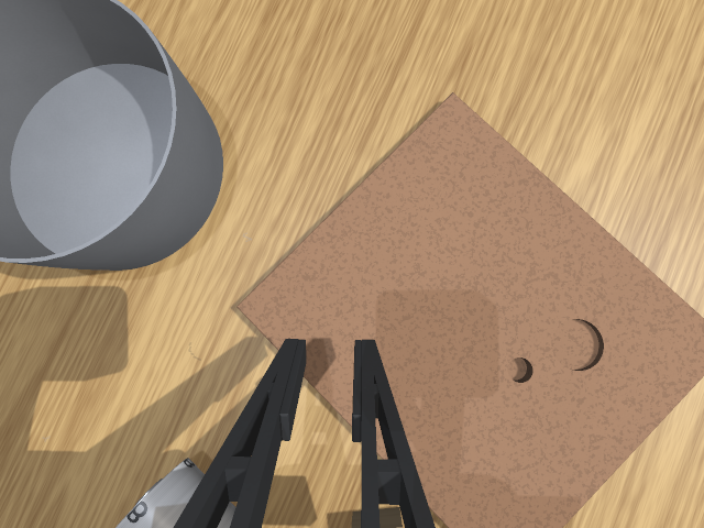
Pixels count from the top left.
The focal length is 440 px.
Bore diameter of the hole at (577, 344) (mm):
20 mm
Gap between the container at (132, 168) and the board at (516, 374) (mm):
36 mm
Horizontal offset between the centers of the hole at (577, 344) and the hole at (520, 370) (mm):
24 mm
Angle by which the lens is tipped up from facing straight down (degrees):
7°
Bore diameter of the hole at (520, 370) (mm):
10 mm
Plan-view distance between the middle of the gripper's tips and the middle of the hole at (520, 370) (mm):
71 mm
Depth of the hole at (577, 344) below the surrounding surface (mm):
4 mm
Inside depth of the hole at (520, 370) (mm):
7 mm
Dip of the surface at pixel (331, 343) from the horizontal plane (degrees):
0°
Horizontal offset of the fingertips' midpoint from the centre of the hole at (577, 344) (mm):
92 mm
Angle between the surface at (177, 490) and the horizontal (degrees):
55°
